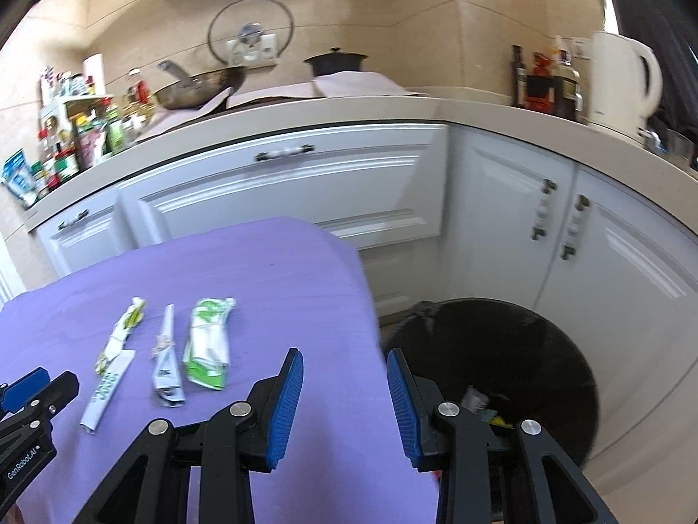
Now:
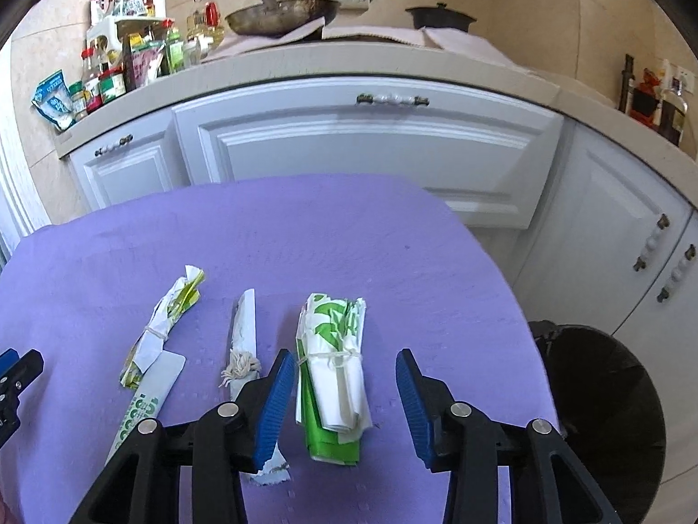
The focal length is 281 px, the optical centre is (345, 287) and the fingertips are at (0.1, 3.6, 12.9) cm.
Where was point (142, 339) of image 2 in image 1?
[108, 343]
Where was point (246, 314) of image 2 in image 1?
[168, 318]
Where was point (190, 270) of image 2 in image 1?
[135, 300]
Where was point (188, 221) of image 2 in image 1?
[135, 274]
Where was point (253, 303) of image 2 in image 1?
[171, 313]
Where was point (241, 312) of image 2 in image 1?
[165, 319]
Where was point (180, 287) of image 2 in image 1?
[130, 311]
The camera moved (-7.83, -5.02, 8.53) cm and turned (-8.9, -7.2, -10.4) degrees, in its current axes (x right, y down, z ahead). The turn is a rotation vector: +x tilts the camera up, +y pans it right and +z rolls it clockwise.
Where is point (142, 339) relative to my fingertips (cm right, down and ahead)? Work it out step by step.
Match in image 1: (108, 343)
Lens distortion: too large to triangulate
Depth ≈ 13.7 cm
Right of the camera ≈ -12.5 cm
Down from the camera ≈ 3.2 cm
From the fingertips = (right, down, depth) − fingertips = (-12.5, 3.2, 13.7) − (0.1, 3.6, 12.9) = (-12.6, -0.4, 0.8) cm
Is that point where the fingertips would close? no
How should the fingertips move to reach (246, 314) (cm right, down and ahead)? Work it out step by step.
Match in image 1: (168, 318)
Lens distortion: noticeable, but triangulation still works here
Without the rotation = (168, 318) rotated by (8.9, 7.2, 10.4) degrees = (215, 246)
Parallax in y = 246 − 314 = -68 px
Pixels from centre = 246 − 287 = -41 px
Depth = (focal length × move down − pixels from centre × move ahead) / parallax = (281 × (-5.02) − (-41) × 8.53) / (-68) = (-1410.62 − (-349.73)) / (-68) = -1060.89 / (-68) = 15.6 cm
Right of the camera ≈ -5.8 cm
Down from the camera ≈ 1.6 cm
From the fingertips = (right, down, depth) − fingertips = (-5.8, 1.6, 15.6) − (0.1, 3.6, 12.9) = (-5.9, -2.0, 2.7) cm
Is that point where the fingertips would close? no
